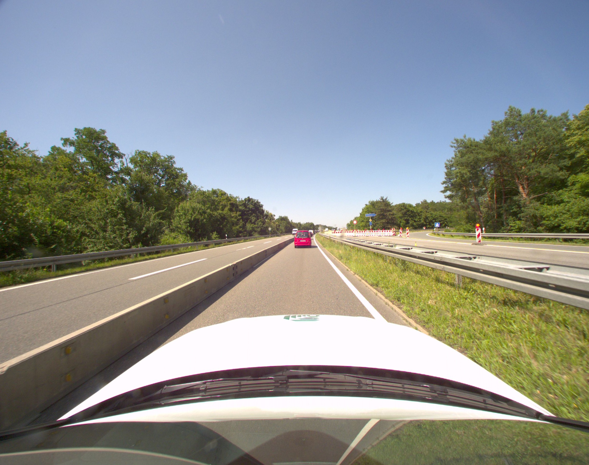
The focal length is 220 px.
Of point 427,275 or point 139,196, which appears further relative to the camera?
point 139,196

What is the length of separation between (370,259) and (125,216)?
19.4m

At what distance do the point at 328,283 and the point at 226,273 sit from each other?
3046 mm

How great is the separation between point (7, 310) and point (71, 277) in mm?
4468

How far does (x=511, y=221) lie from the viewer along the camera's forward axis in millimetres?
25889

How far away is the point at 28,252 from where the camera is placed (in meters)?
9.04

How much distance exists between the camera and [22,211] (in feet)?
30.0

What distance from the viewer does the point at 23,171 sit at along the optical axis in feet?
56.9

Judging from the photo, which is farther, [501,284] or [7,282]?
[7,282]

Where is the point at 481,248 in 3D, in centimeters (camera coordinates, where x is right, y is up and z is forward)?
(1049, -97, 1267)

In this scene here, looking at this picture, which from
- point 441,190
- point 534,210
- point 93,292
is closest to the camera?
point 93,292

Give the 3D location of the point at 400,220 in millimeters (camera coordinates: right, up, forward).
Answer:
(35325, 3568, 76493)

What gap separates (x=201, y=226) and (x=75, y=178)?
14.4m

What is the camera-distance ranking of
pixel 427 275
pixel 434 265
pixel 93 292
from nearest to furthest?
1. pixel 434 265
2. pixel 427 275
3. pixel 93 292

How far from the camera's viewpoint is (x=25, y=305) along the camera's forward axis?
493 centimetres

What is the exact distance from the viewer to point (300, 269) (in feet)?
29.3

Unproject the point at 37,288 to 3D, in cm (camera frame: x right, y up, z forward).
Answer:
(-788, -169, 664)

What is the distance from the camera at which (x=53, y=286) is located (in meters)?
6.76

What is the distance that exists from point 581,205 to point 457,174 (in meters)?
19.0

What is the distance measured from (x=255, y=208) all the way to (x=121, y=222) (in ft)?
160

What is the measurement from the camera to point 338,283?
642cm

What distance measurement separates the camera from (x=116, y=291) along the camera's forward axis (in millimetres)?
5987

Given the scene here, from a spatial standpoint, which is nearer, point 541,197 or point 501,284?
point 501,284
